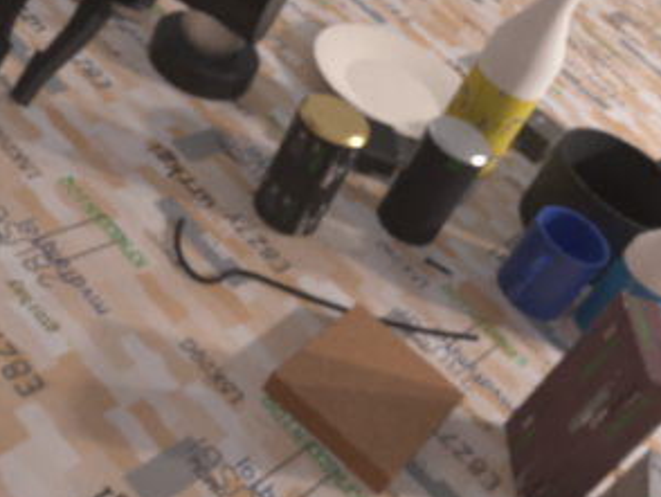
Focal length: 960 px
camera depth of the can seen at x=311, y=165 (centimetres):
83
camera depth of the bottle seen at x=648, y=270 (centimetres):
87
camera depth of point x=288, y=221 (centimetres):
87
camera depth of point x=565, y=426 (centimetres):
74
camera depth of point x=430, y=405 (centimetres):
77
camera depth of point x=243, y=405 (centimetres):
73
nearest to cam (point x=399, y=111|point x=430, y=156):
point x=430, y=156
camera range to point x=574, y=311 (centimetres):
96
